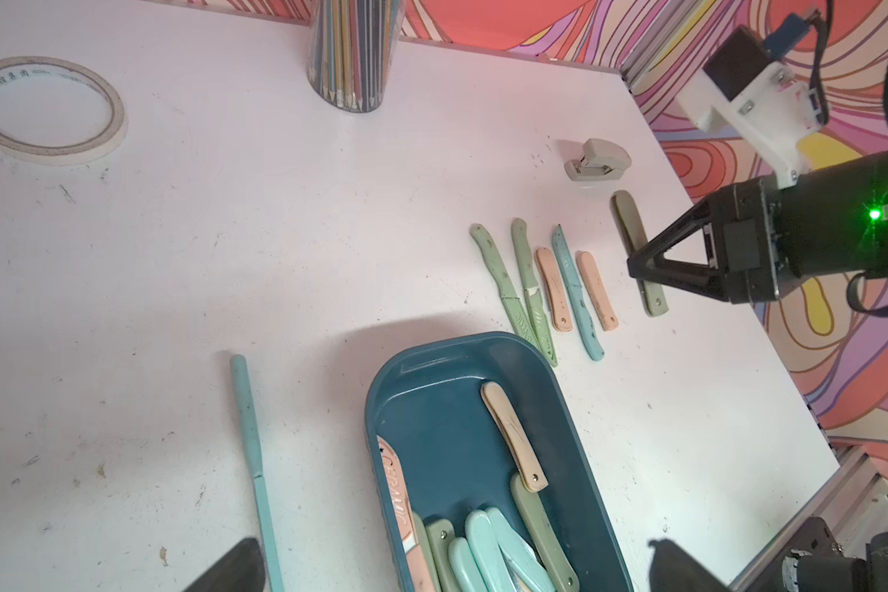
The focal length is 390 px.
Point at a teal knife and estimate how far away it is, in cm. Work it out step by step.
Pixel: (571, 276)
Opposite edges: (555, 229), (597, 360)
Size in pixels = √((597 - 555)² + (360 - 229)²) = 138 px
Physical size ≈ 16.1 cm
Distance = focal length × physical size / size in pixels = 390 × 16.1 / 138 = 45.5 cm
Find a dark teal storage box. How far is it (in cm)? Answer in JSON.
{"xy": [424, 406], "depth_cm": 33.2}
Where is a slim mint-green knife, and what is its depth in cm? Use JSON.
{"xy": [478, 232], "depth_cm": 42.9}
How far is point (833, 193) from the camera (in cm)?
20.9
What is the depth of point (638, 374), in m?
0.453
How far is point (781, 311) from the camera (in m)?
0.631
